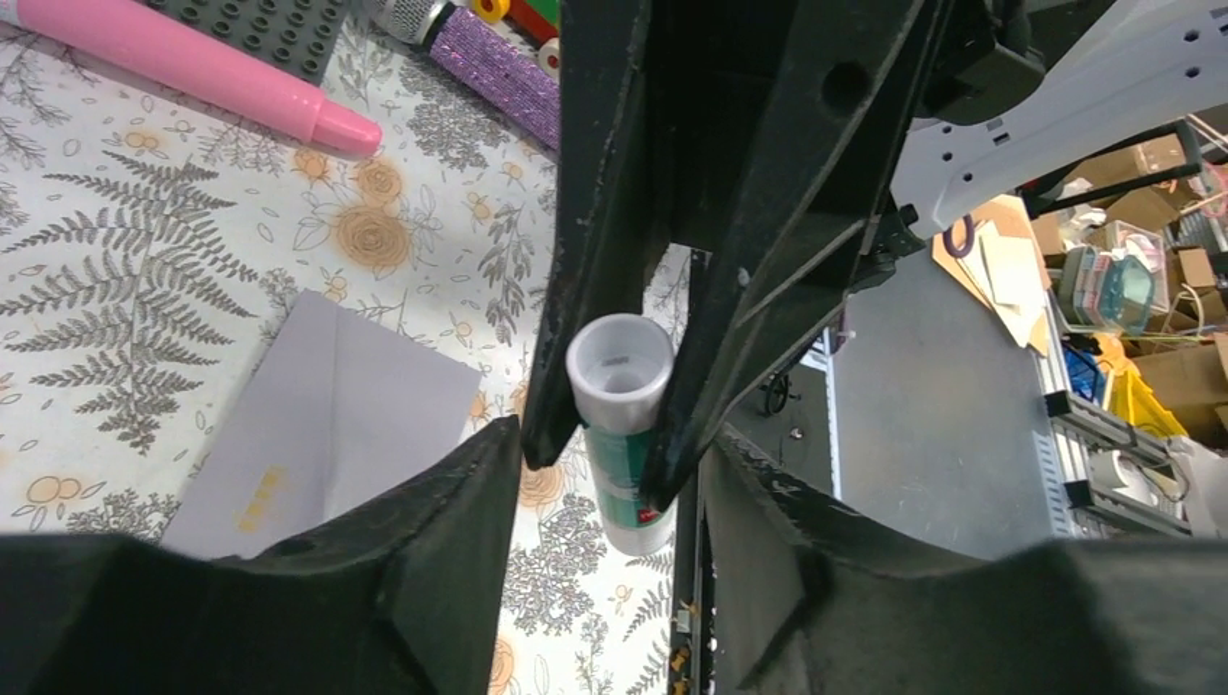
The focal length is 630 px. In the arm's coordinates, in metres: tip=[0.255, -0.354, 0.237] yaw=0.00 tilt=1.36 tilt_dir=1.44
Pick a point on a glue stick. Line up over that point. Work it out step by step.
Glue stick: at (620, 351)
Going straight down, the gripper lands at: (607, 432)
Gap right in the image ~ -0.016 m, ignoring height (the point only appears right of the landing spot because of the viewpoint)
Gap up in the image ~ 0.003 m
Image right, in the arm's axes = (cos(yaw), sin(yaw)) = (cos(0.00), sin(0.00)) = (1.000, 0.000)
Image up, in the arm's axes = (-sin(yaw), cos(yaw)) = (0.000, 1.000)
Move = gap right * image right + gap up * image up = -0.016 * (1.000, 0.000) + 0.003 * (0.000, 1.000) = (-0.016, 0.003) m
Goal = tip + move = (0.255, -0.354) + (-0.016, 0.003) = (0.239, -0.351) m
Length of the move = sqrt((-0.016)**2 + 0.003**2) = 0.016 m
Already lined up (within 0.02 m)? 0.016 < 0.02, so yes
